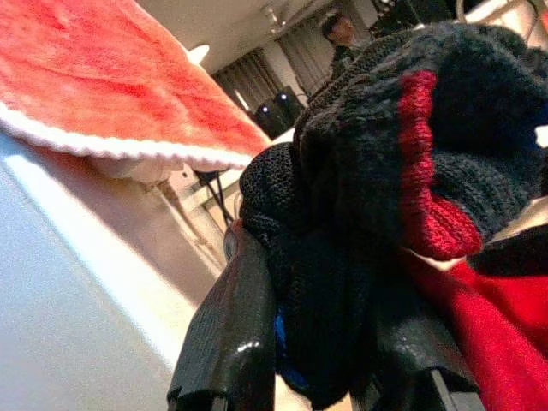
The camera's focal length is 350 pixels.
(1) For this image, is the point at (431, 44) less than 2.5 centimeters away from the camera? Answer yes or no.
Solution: no
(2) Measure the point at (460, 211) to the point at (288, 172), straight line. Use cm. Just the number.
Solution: 3.9
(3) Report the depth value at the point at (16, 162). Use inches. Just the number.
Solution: 6.7
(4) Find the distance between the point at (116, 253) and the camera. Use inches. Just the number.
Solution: 7.9
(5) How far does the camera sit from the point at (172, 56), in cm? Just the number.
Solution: 24.3
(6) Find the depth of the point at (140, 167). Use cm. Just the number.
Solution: 25.1
